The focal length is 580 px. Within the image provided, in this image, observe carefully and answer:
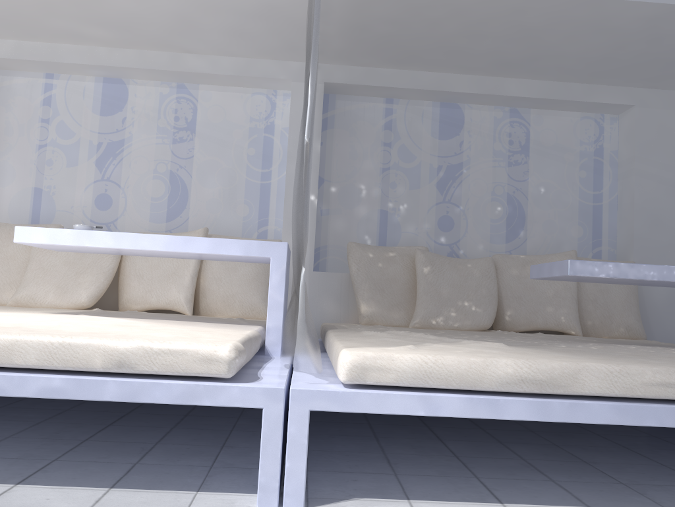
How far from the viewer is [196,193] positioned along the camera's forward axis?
3749mm

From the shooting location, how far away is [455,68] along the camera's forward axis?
11.9 feet

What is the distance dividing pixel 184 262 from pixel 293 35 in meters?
1.42

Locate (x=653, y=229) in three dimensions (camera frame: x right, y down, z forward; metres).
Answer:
(1.99, -0.15, 3.69)

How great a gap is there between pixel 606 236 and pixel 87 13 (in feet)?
11.2

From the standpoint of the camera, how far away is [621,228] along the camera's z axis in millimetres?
3822

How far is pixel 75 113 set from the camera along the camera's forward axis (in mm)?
3748

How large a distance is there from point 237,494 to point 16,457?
0.74m

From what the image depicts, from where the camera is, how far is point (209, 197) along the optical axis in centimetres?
375

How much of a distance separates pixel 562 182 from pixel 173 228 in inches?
101

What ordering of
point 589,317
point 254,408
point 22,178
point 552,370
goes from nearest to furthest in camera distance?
point 552,370
point 254,408
point 589,317
point 22,178

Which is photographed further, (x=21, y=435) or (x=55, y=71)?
(x=55, y=71)

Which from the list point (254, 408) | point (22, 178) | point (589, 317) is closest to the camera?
point (254, 408)

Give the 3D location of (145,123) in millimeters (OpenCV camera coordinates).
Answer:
(-1239, -839, 3769)

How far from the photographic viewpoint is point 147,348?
150 centimetres

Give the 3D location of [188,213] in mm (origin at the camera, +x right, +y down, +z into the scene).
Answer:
(-954, -255, 3735)

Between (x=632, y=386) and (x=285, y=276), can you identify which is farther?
(x=285, y=276)

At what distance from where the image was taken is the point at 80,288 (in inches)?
126

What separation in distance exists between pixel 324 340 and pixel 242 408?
0.55m

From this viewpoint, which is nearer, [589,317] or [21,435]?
[21,435]

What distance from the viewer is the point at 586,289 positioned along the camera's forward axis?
348cm

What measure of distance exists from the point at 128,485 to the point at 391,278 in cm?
214

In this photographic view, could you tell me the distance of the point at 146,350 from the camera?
1.50 m
